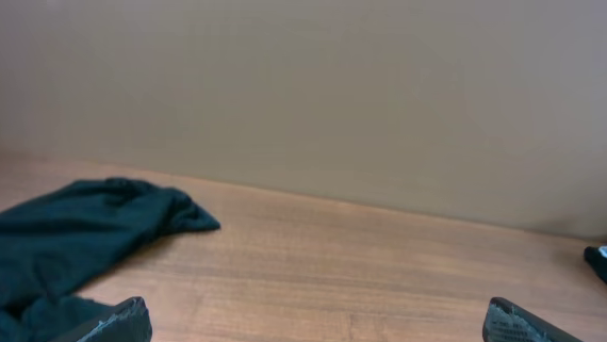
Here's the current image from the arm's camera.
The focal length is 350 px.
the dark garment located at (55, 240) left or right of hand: left
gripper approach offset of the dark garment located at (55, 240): 23.9 centimeters
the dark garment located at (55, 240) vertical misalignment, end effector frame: 13.7 centimeters down
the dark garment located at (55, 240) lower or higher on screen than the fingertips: higher
